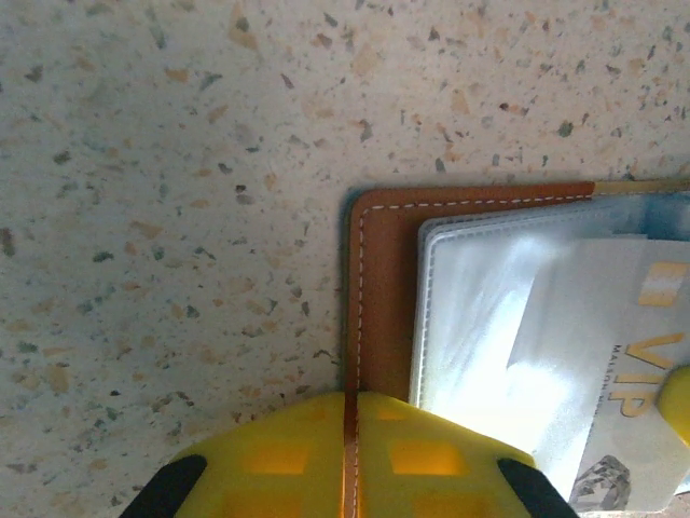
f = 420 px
**Question:** Estimate the camera's range to point x=514, y=223. No need to be exact.
**Answer:** 3 inches.

**Question:** Quick one: depth of point x=267, y=97? No need to be exact.
**Answer:** 3 inches.

**Question:** Give me the direct distance from point x=334, y=394 to point x=121, y=494. No need to be exact.
**Answer:** 2 inches.

